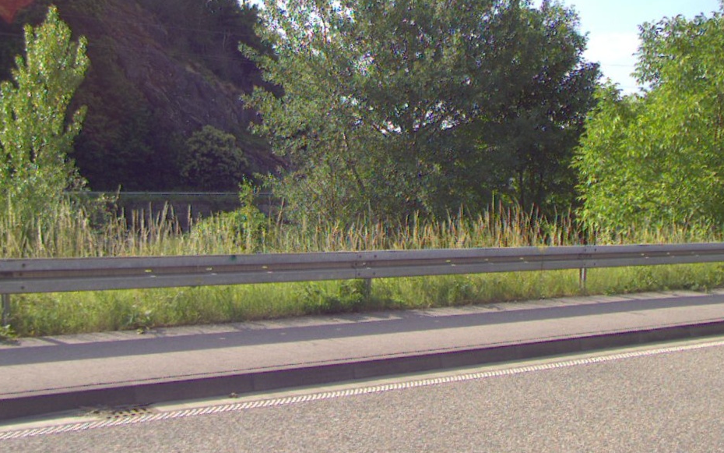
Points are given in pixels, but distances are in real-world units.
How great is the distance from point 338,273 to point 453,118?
19.7 meters

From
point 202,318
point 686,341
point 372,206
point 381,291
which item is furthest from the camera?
point 372,206

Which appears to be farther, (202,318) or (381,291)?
(381,291)

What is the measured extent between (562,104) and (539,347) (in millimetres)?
27073

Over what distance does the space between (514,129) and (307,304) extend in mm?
20435

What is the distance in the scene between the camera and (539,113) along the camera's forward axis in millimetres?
33472

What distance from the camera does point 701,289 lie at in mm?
11369

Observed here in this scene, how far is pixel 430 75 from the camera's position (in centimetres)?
2756

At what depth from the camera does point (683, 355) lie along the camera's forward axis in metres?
7.64

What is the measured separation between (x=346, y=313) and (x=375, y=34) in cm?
2080

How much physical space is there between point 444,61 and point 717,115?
10236 millimetres

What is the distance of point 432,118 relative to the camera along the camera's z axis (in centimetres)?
2780

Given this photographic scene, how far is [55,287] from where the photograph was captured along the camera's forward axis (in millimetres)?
7174

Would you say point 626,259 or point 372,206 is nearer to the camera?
point 626,259

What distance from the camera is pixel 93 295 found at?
7.27 metres

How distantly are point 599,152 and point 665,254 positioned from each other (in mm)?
5380

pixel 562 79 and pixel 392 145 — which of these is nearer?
pixel 392 145

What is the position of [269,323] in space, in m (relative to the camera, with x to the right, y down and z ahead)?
(-0.90, 0.89, 7.31)

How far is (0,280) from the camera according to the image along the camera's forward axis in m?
6.70

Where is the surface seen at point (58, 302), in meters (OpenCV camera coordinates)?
(-2.92, 0.71, 7.13)

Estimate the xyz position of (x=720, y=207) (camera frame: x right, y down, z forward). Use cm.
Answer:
(701, -37, 1611)

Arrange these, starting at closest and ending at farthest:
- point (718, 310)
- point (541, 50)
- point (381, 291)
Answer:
point (381, 291)
point (718, 310)
point (541, 50)

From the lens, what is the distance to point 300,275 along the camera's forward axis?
28.0ft
